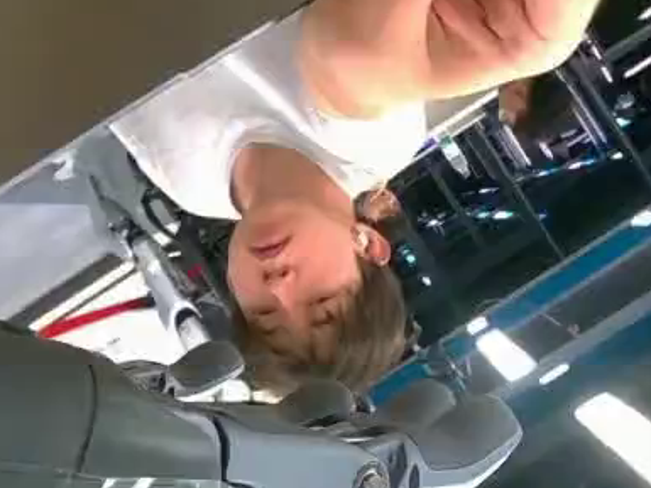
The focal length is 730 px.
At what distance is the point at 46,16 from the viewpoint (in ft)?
1.300

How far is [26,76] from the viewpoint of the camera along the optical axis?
390mm

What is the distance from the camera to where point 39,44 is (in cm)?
39.3

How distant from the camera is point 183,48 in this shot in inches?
15.14

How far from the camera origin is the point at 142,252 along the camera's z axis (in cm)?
216.5

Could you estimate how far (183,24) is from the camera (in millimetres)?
387

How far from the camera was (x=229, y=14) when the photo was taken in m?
0.386

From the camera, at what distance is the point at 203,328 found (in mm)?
2143
